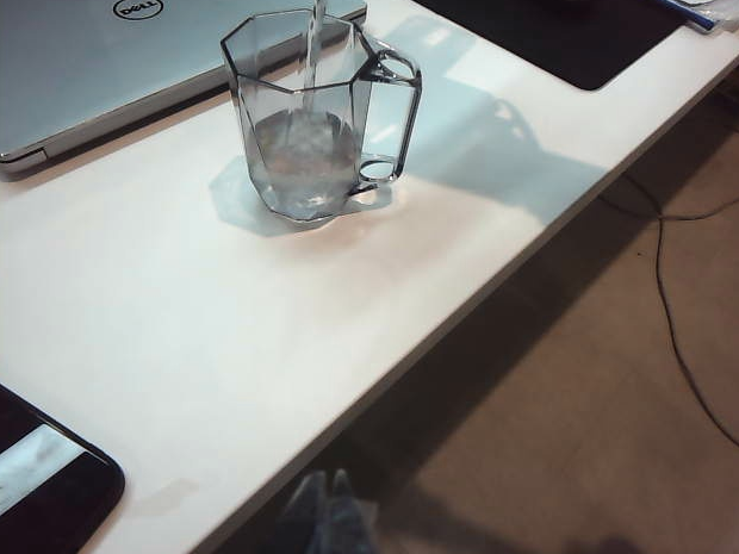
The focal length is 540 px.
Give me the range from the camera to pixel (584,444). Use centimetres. Maybe 108.9 centimetres.
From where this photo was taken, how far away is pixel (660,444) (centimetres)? 109.9 centimetres or so.
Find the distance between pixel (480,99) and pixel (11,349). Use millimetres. I'd say 373 millimetres.
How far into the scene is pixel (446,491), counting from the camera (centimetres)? Roughly 101.8 centimetres.
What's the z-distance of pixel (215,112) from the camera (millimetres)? Maybe 418 millimetres.
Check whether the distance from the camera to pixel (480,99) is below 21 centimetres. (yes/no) No
